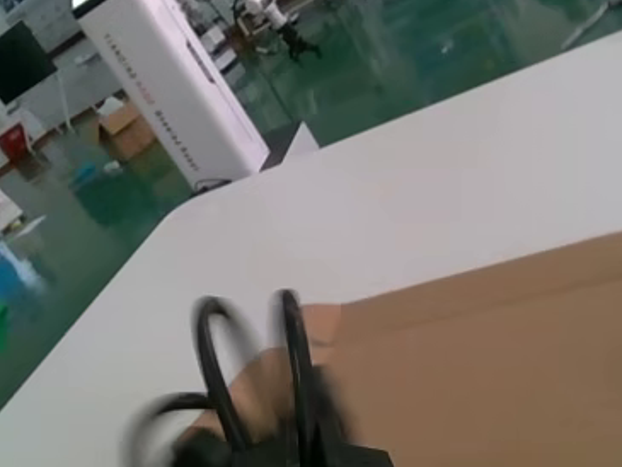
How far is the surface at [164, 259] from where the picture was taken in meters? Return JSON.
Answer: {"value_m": 0.879}
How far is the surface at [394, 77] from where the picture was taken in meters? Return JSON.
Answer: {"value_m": 3.505}
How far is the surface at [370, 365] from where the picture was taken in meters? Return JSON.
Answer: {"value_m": 0.443}
